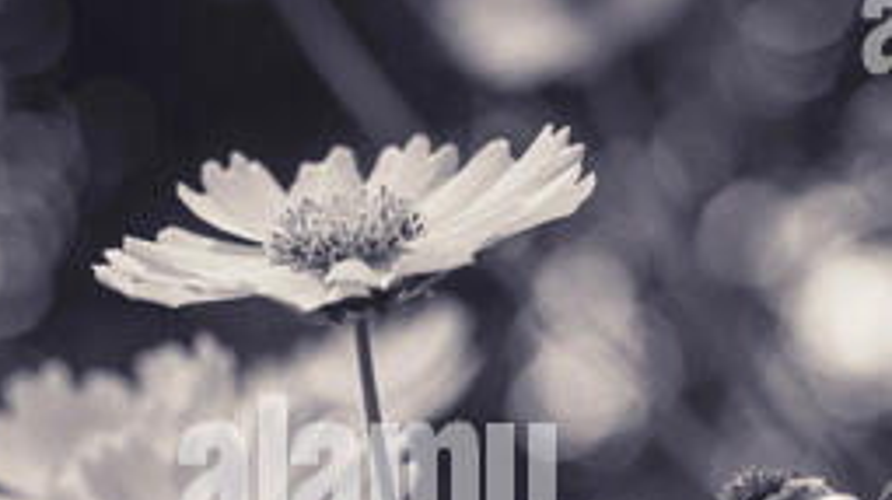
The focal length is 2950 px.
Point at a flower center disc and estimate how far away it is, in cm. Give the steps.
Position in the image: (344, 229)
Opposite edges: (271, 243), (421, 222)
Span in pixels = sqrt((421 - 271)^2 + (243 - 222)^2) = 151 px
True span ≈ 1.5 cm
Depth = focal length * true span / span in pixels = 2950 * 1.5 / 151 = 29.3 cm
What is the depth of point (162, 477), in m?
0.315
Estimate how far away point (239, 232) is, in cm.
29.7
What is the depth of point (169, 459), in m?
0.314
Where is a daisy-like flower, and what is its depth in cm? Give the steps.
Position in the image: (348, 225)
Opposite edges: (99, 274), (592, 180)
Span in pixels = sqrt((592 - 99)^2 + (274 - 180)^2) = 502 px
True span ≈ 4.9 cm
Depth = focal length * true span / span in pixels = 2950 * 4.9 / 502 = 28.8 cm
